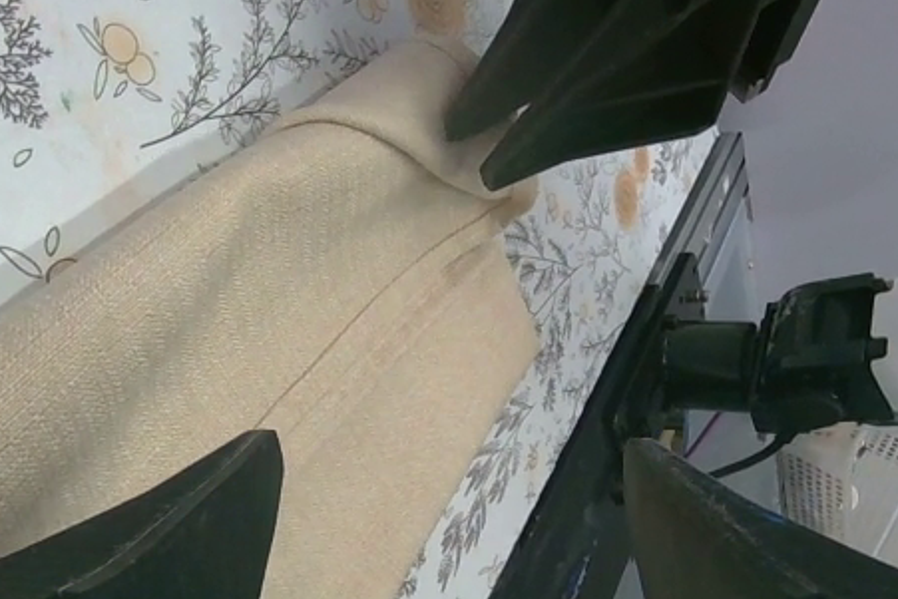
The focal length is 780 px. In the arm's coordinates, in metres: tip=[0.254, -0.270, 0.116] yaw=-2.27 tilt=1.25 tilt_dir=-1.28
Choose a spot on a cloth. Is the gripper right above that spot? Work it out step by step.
Cloth: pixel (309, 295)
Going straight down, the gripper lands at: (156, 434)
Offset right in the picture: about 0.052 m
Offset up in the picture: about 0.040 m
Picture right, in the arm's axes = (cos(yaw), sin(yaw)) = (cos(-2.27), sin(-2.27)) = (-0.644, -0.765)
Picture up, in the arm's axes = (-sin(yaw), cos(yaw)) = (0.765, -0.644)
Move = offset right * picture right + offset up * picture up = 0.052 * (-0.644, -0.765) + 0.040 * (0.765, -0.644) = (-0.003, -0.066) m
Target = tip + move = (0.254, -0.270) + (-0.003, -0.066) = (0.251, -0.336) m
Length of the move = sqrt((-0.003)^2 + (-0.066)^2) = 0.066 m
Lined up (within 0.02 m)? 0.066 >= 0.02, so no
